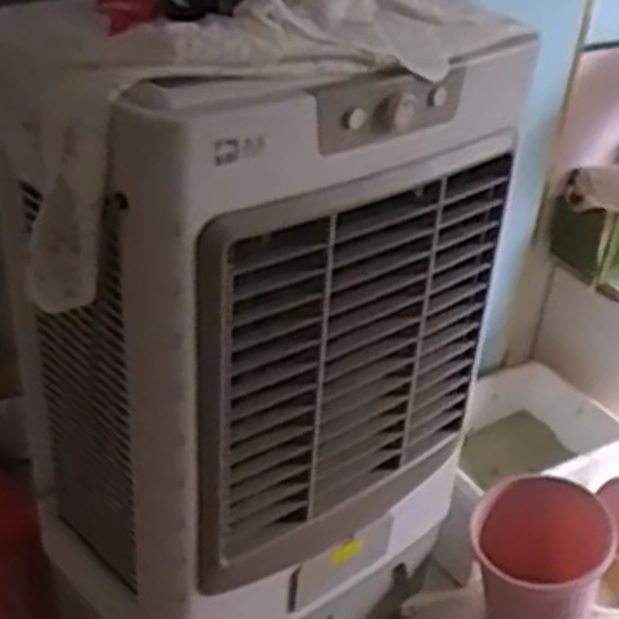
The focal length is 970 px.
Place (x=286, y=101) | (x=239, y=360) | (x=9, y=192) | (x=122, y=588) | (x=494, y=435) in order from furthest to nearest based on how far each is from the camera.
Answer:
1. (x=494, y=435)
2. (x=122, y=588)
3. (x=9, y=192)
4. (x=239, y=360)
5. (x=286, y=101)

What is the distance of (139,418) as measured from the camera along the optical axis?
1.098 meters

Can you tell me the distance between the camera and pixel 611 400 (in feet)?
7.165

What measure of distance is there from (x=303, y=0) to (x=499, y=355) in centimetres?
123.1

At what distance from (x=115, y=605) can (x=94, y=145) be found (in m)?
0.684

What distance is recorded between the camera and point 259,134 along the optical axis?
3.146 feet

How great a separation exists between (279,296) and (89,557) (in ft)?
1.750

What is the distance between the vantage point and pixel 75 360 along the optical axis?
3.766 ft

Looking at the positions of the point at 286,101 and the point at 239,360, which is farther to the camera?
the point at 239,360

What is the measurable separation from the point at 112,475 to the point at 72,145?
45.2 cm

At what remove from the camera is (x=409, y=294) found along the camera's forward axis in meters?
1.215

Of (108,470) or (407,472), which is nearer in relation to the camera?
(108,470)

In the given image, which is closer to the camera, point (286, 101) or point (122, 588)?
point (286, 101)

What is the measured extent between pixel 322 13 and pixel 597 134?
115.5cm

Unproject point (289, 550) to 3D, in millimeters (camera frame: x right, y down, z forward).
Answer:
(-27, 321, 1268)

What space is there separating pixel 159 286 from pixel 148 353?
0.086 meters

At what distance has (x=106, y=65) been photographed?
0.884 metres

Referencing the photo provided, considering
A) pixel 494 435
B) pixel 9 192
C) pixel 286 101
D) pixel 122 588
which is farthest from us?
pixel 494 435

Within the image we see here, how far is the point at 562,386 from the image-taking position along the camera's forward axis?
2.087m

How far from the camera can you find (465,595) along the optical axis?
1845 millimetres

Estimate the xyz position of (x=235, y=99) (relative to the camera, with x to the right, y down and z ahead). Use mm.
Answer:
(-70, -197, 939)

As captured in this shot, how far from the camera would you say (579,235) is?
2.023 metres

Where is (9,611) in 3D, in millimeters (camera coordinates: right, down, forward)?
(-492, 494, 1563)
